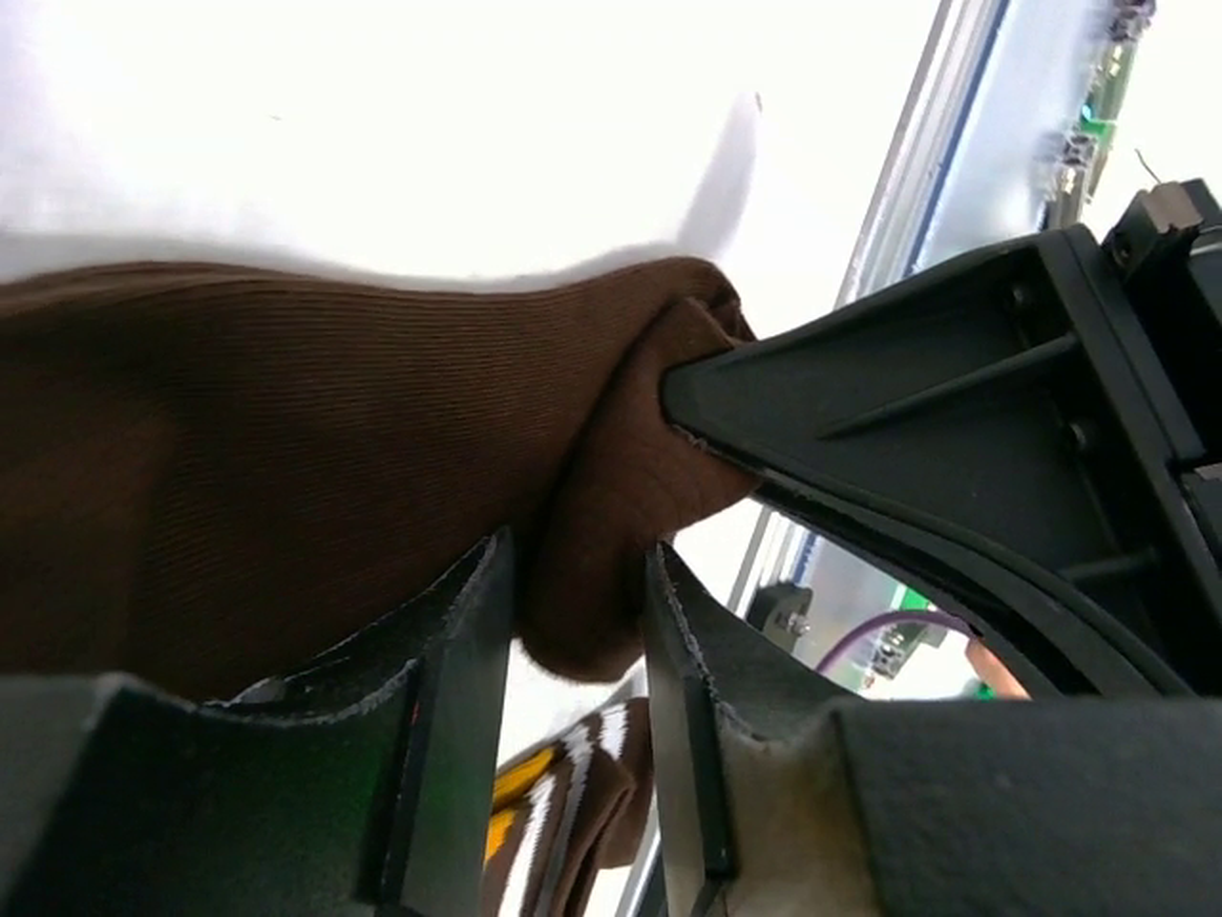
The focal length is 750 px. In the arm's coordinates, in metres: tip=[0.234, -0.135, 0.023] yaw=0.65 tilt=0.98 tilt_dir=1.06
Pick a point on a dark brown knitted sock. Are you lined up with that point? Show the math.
Dark brown knitted sock: at (249, 457)
Going straight down, the gripper lands at: (573, 549)
Gap right in the picture: about -0.053 m
Gap up in the picture: about 0.043 m
Picture right, in the arm's axes = (cos(yaw), sin(yaw)) = (cos(0.65), sin(0.65)) = (0.796, 0.605)
Picture up, in the arm's axes = (-sin(yaw), cos(yaw)) = (-0.605, 0.796)
Move = gap right * picture right + gap up * picture up = -0.053 * (0.796, 0.605) + 0.043 * (-0.605, 0.796) = (-0.068, 0.002) m
Goal = tip + move = (0.234, -0.135) + (-0.068, 0.002) = (0.166, -0.133) m
Length of the move = sqrt((-0.068)^2 + 0.002^2) = 0.068 m
Lined up (within 0.02 m)? 0.068 >= 0.02, so no
